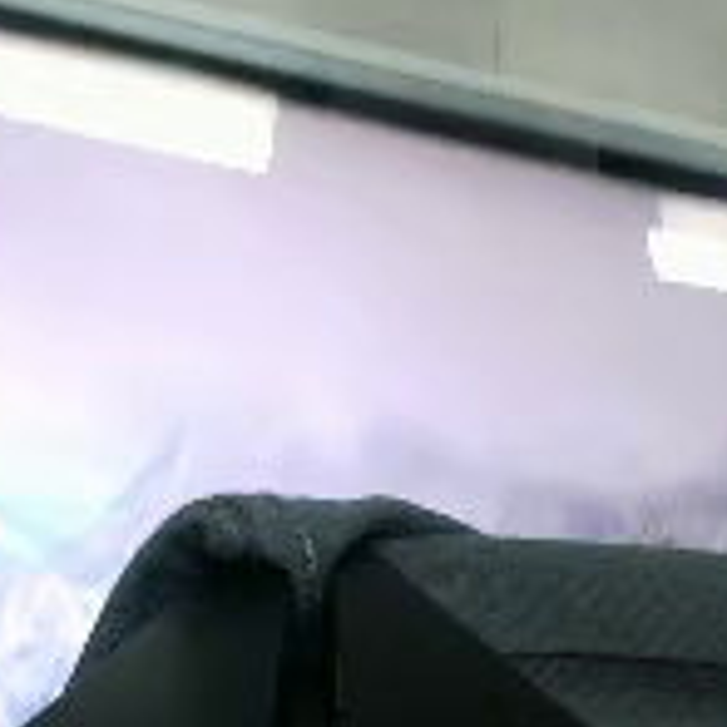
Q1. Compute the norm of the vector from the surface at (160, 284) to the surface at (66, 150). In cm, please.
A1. 13.6

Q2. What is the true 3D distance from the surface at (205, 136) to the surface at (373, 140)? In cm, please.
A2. 14.0

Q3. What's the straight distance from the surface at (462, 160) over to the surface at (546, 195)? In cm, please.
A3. 7.5

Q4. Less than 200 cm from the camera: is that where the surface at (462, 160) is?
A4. Yes

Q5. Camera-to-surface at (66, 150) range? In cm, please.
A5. 88.9

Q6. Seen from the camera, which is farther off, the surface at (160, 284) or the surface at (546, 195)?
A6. surface at (546, 195)

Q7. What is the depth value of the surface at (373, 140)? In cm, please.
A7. 97.9

